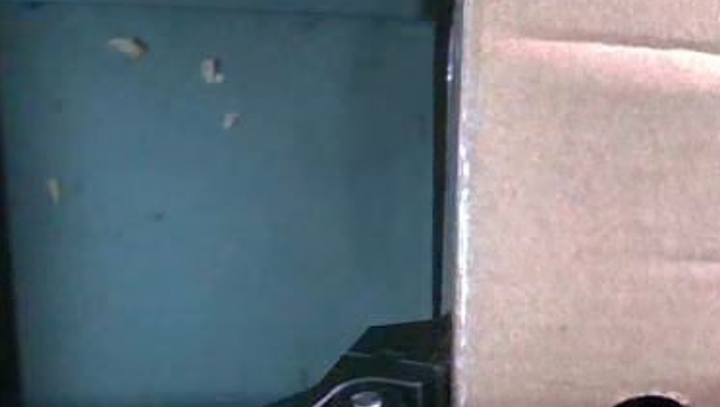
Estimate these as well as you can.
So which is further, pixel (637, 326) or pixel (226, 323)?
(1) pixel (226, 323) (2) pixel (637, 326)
1

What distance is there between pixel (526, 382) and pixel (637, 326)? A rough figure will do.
2 cm.

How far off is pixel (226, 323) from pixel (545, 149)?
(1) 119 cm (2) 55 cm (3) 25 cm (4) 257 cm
3

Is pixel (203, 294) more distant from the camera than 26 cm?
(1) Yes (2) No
1

